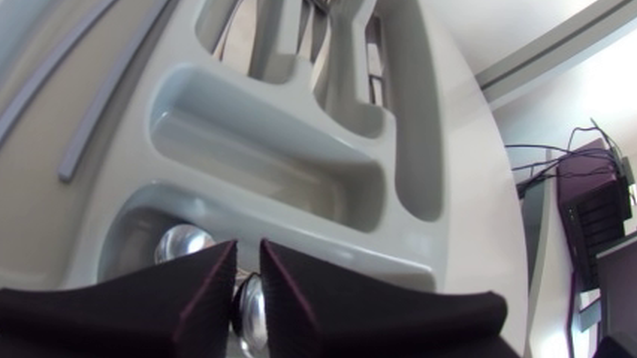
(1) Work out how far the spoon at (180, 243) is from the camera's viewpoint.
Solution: Its depth is about 13.2 cm.
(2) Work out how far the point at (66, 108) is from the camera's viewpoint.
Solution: Its depth is about 12.5 cm.
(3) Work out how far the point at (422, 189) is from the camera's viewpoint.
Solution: Its depth is about 22.8 cm.
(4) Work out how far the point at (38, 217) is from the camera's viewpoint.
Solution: Its depth is about 10.5 cm.
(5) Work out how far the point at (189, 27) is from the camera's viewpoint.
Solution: Its depth is about 12.8 cm.
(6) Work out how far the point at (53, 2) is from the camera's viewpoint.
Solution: Its depth is about 12.2 cm.
